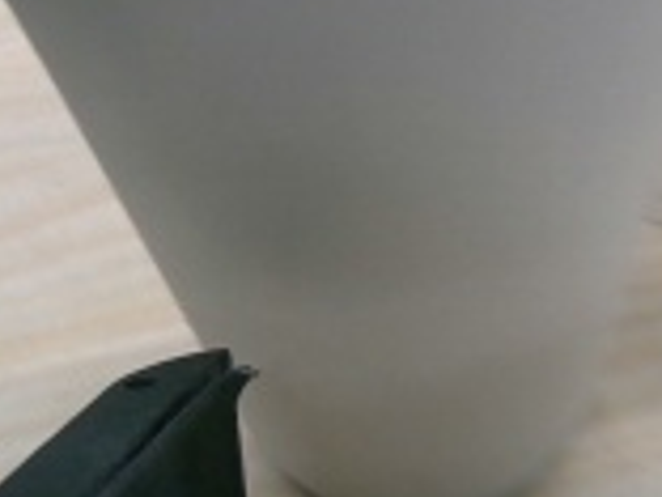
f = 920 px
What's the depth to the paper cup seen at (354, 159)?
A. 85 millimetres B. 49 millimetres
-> A. 85 millimetres
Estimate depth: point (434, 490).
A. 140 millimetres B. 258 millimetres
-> A. 140 millimetres
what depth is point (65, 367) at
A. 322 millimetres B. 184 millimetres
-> B. 184 millimetres
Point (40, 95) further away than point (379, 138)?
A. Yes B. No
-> A. Yes
